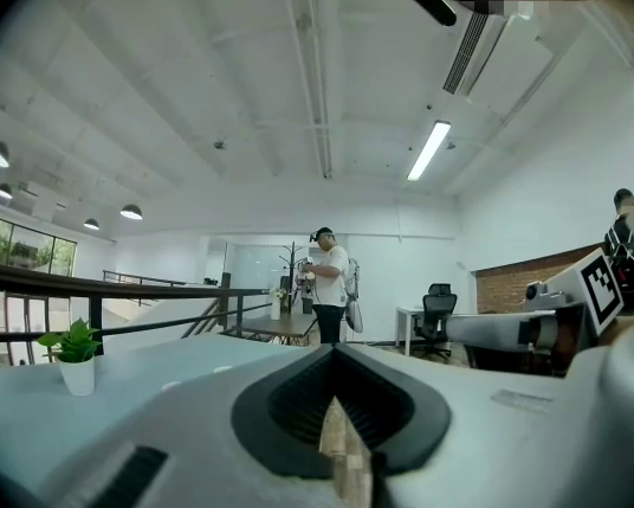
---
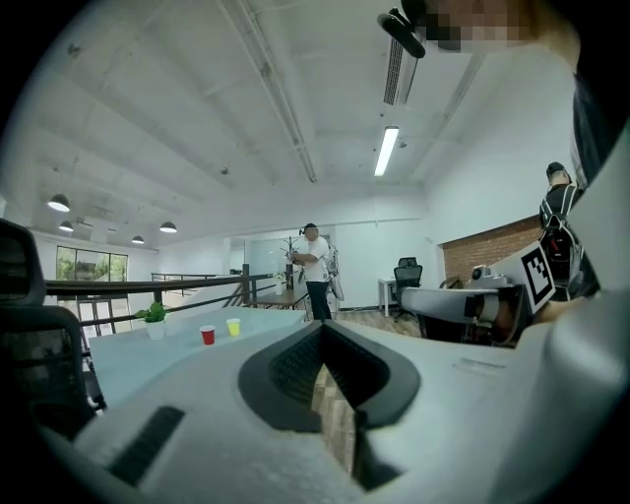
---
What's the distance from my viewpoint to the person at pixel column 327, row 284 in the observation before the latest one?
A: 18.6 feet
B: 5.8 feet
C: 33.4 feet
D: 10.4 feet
B
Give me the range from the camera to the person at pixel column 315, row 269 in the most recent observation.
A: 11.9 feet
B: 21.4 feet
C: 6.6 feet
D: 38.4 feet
C
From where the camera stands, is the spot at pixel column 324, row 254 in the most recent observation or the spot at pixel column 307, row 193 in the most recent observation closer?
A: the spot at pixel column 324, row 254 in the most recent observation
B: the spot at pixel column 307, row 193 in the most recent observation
A
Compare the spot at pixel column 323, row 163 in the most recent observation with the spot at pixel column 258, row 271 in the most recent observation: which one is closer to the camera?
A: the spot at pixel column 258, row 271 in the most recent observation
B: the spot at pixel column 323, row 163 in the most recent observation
B
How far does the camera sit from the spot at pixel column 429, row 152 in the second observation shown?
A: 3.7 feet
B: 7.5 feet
B
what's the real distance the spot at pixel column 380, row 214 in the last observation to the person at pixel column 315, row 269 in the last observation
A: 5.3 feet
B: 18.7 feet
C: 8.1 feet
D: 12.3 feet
C
